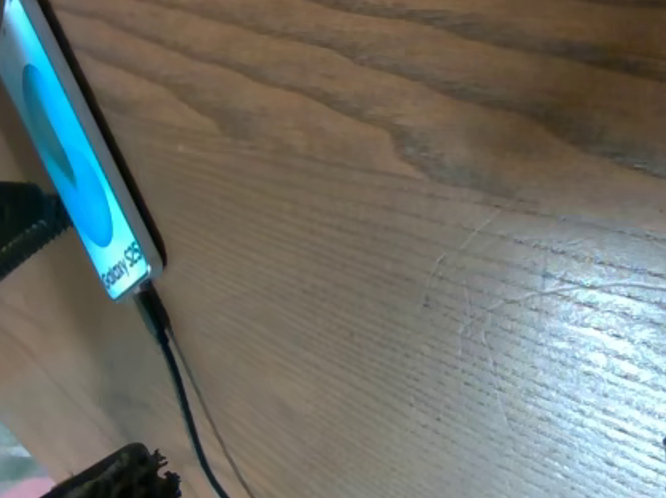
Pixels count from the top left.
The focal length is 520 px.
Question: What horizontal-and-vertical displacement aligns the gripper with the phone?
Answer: left by 16.9 cm and up by 6.3 cm

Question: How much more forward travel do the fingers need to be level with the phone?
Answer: 18.5 cm

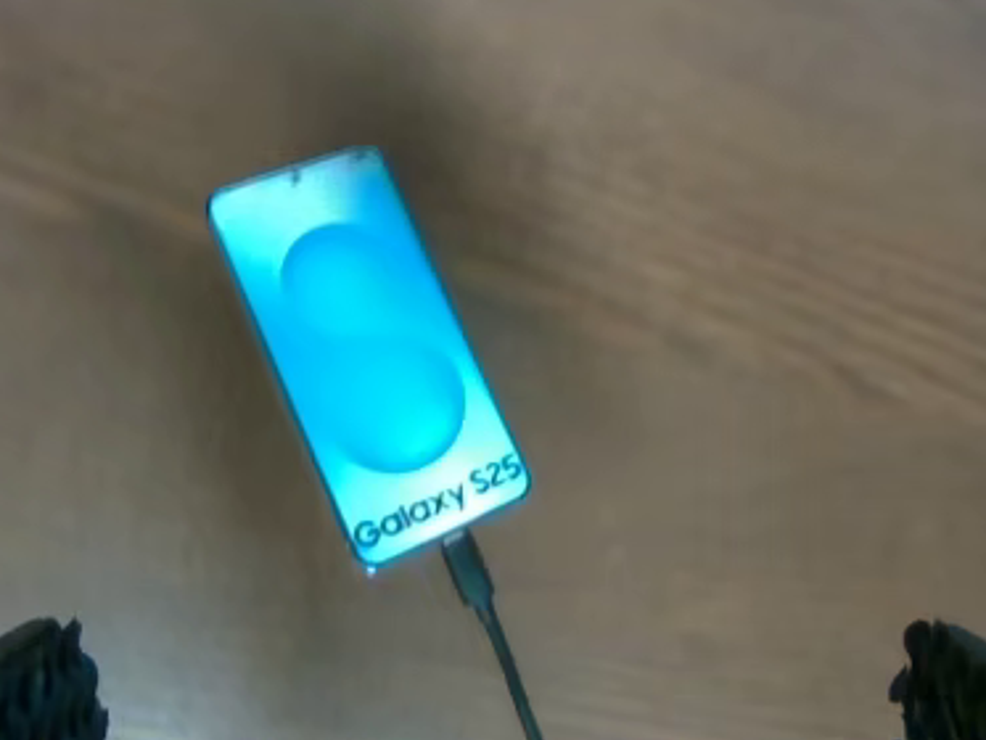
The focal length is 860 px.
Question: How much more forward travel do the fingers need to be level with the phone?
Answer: 20.4 cm

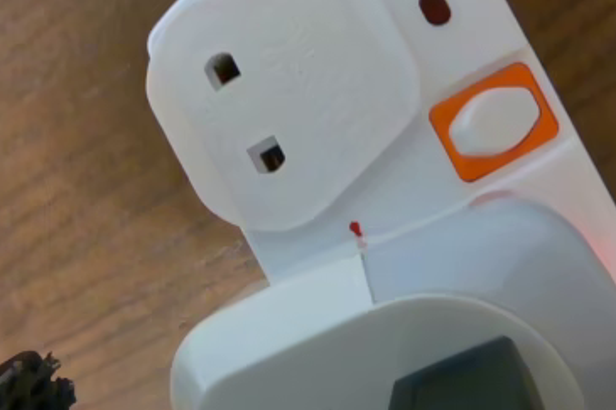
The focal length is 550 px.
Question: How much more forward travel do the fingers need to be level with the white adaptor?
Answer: 2.5 cm

